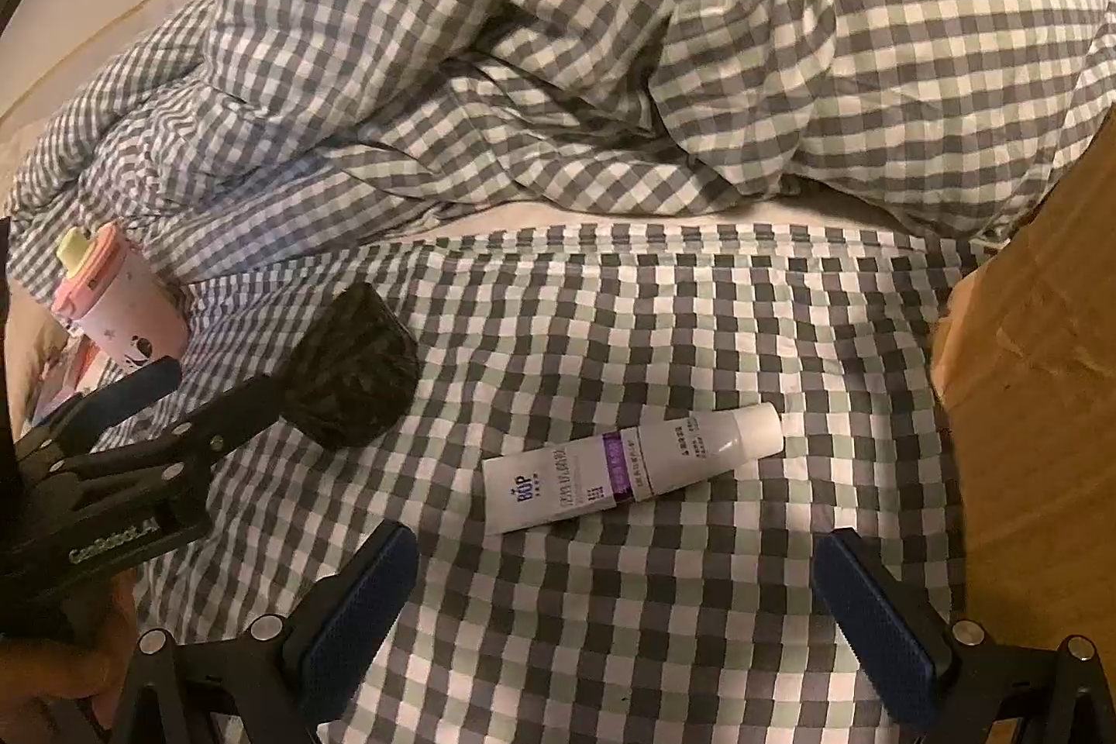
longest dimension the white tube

About 116 millimetres.

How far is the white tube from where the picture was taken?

It's about 173 millimetres away.

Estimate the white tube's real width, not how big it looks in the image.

Approximately 27 millimetres.

